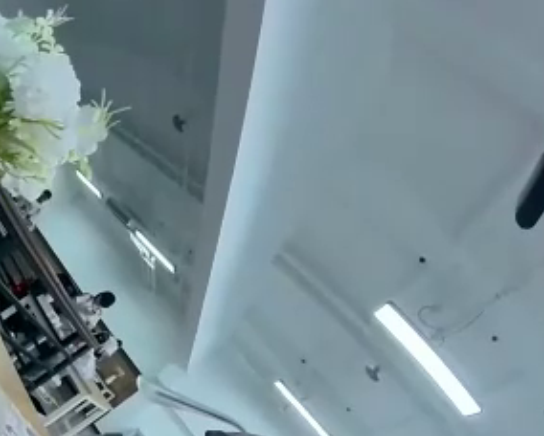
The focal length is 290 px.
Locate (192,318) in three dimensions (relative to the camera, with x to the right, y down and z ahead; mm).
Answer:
(-911, 1191, 3248)

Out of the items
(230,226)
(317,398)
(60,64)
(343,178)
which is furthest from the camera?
(317,398)

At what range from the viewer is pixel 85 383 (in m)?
1.58

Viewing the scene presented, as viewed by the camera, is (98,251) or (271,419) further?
(98,251)

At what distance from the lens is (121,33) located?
12.137ft

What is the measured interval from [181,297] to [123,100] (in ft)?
12.23

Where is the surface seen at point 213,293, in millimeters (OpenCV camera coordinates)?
(-579, 770, 2906)

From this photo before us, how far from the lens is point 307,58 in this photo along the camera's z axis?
171.2cm

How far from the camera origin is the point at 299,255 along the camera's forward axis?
12.632 feet

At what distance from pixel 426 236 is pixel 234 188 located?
75.98 inches

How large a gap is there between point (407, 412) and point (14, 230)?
4647mm

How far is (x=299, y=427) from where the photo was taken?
485.1 centimetres

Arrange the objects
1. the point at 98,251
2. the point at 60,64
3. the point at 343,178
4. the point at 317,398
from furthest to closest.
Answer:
the point at 98,251, the point at 317,398, the point at 343,178, the point at 60,64

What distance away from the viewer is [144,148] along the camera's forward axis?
454.3 cm

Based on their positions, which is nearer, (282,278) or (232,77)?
(232,77)

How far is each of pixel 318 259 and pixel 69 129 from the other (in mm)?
3662

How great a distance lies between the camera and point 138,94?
4149mm

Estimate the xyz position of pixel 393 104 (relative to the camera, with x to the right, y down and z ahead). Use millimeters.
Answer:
(1035, -959, 2565)

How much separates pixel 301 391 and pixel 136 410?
10.023ft

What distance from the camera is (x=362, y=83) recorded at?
8.178ft

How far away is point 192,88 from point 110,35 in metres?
1.81

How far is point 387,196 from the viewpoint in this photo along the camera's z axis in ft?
9.58

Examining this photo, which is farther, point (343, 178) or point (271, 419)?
point (271, 419)
